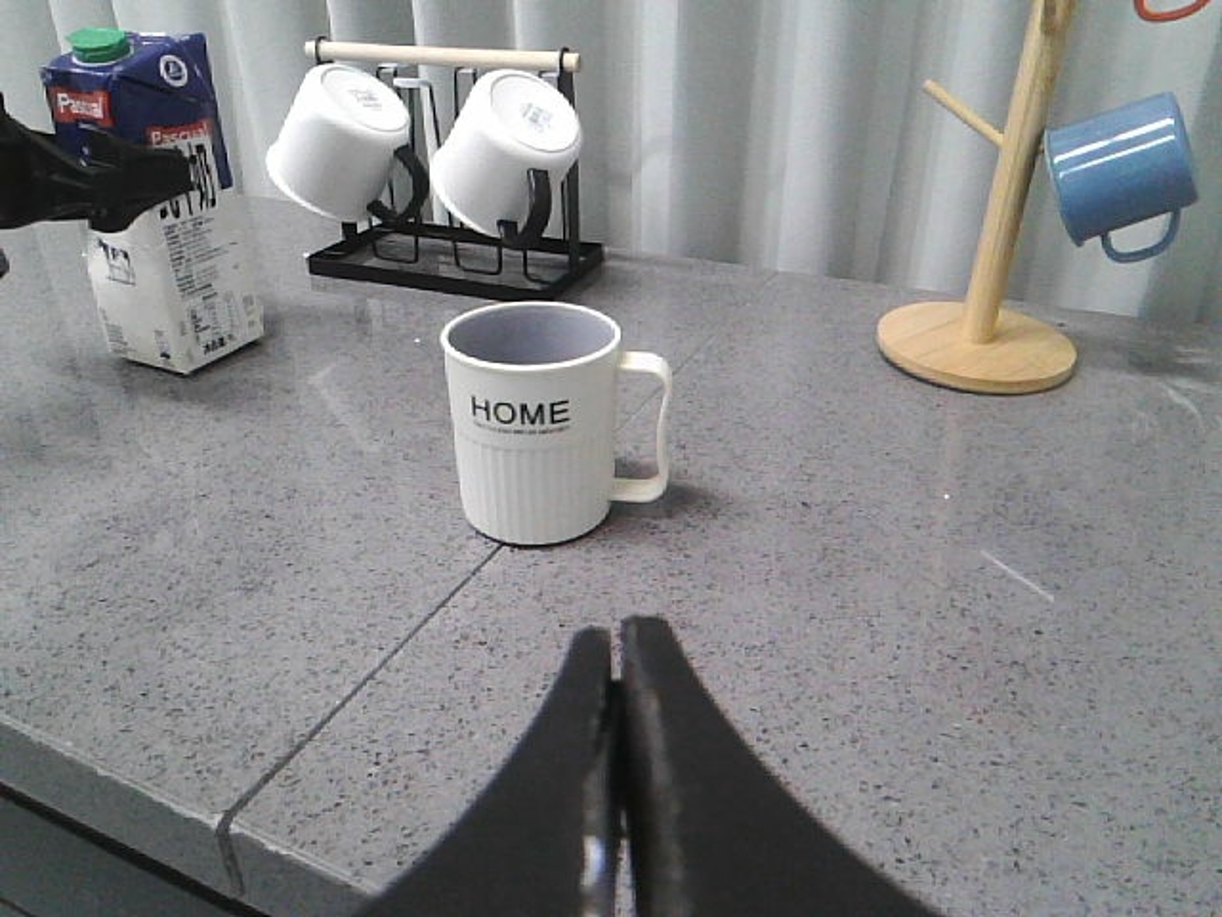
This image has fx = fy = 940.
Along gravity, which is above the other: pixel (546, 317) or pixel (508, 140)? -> Pixel (508, 140)
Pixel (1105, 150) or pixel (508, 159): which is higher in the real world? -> Pixel (1105, 150)
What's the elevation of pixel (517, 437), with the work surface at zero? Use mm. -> 63 millimetres
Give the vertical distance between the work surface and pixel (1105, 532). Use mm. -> 0 millimetres
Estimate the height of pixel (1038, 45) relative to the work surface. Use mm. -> 200 millimetres
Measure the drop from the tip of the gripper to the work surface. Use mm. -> 180 millimetres
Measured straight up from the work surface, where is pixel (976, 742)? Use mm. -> 0 millimetres
